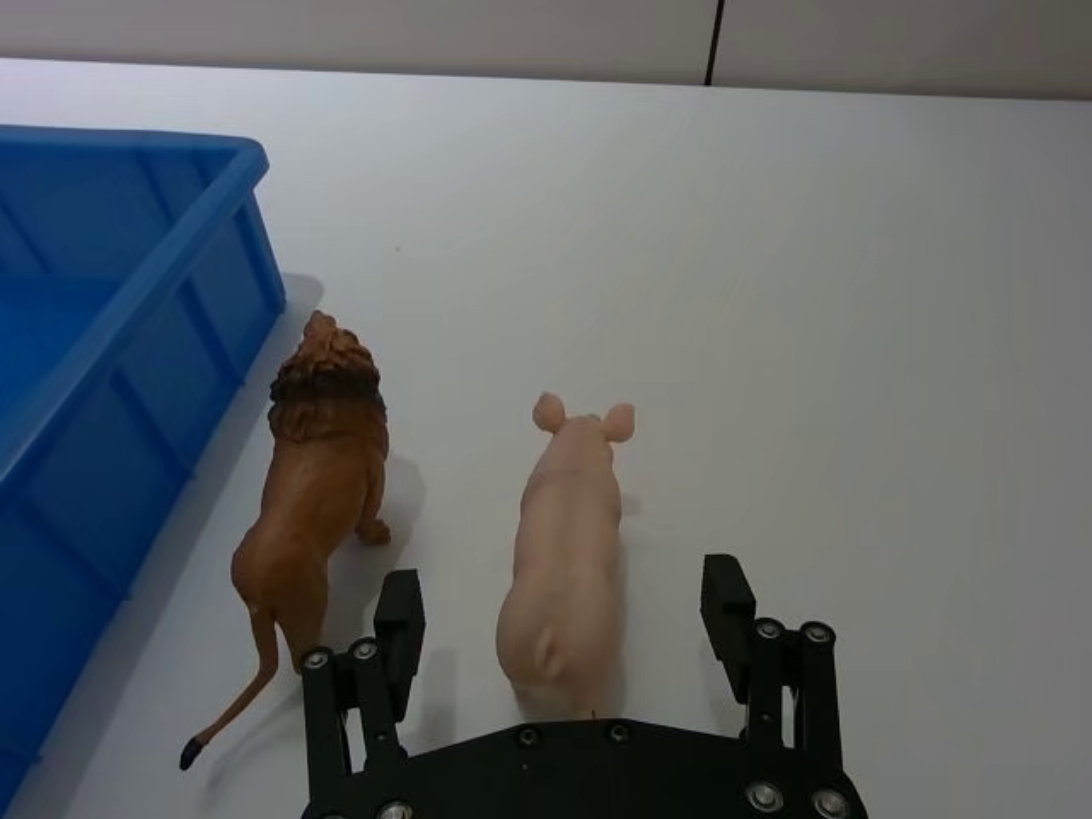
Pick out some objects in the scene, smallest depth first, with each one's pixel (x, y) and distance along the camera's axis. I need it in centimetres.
- pink pig figurine: [558, 637], 16.0 cm
- brown lion figurine: [326, 417], 18.5 cm
- blue plastic bin: [140, 282], 20.6 cm

